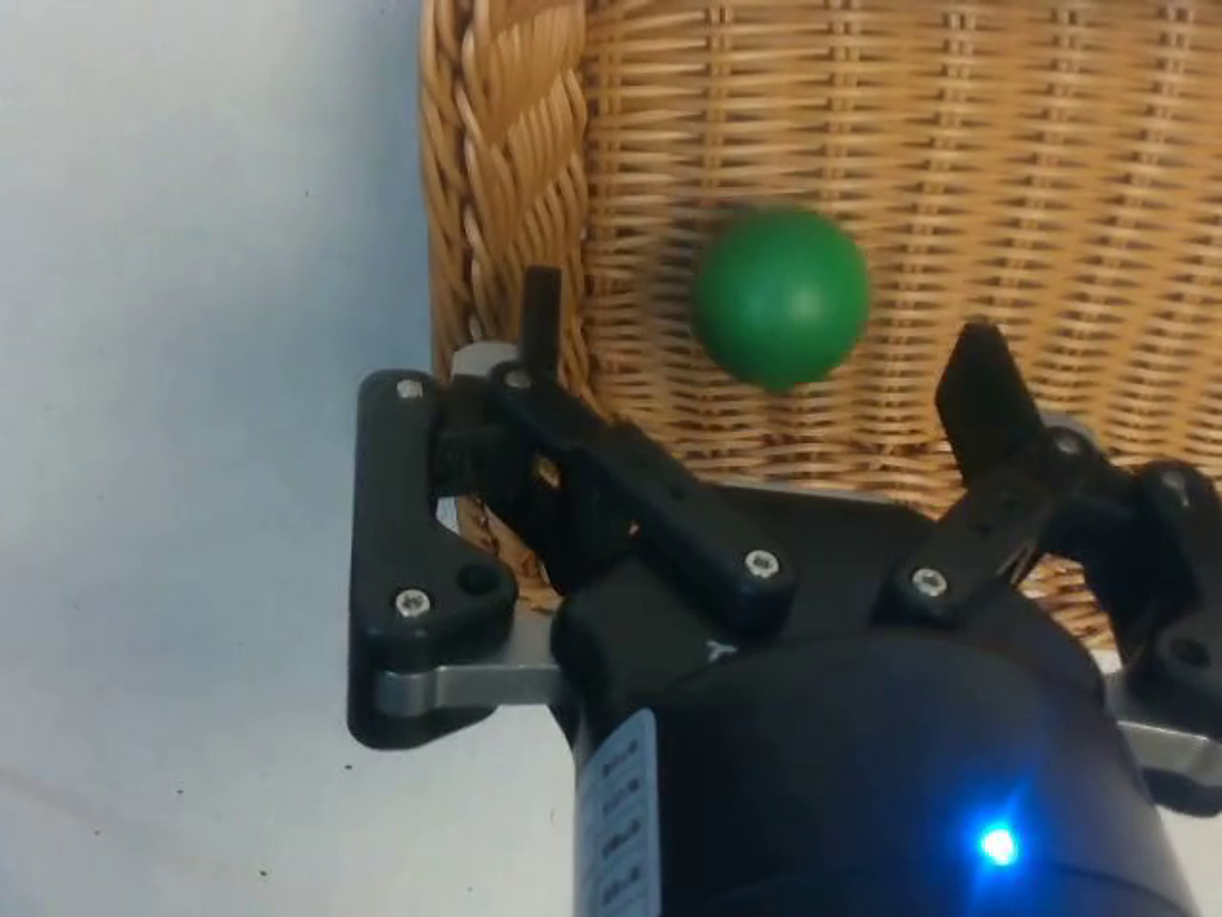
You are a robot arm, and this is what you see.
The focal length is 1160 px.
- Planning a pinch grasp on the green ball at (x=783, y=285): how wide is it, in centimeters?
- ~4.4 centimeters
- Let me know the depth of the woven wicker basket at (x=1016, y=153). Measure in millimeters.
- ~286 millimeters
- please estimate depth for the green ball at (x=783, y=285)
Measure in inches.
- ~10.8 inches
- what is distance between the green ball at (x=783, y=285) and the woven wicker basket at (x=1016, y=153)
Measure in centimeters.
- ~6.8 centimeters
